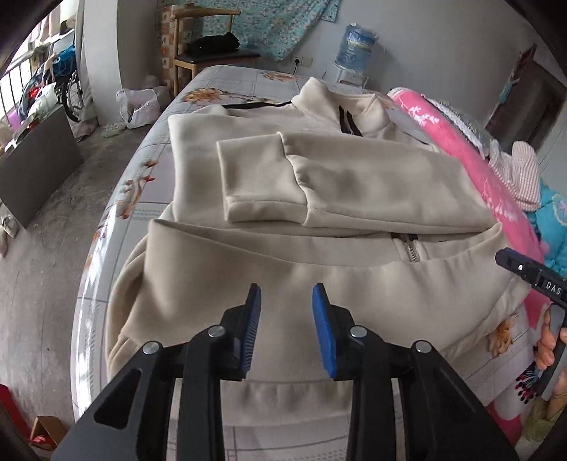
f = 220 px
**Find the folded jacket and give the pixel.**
x=354, y=177

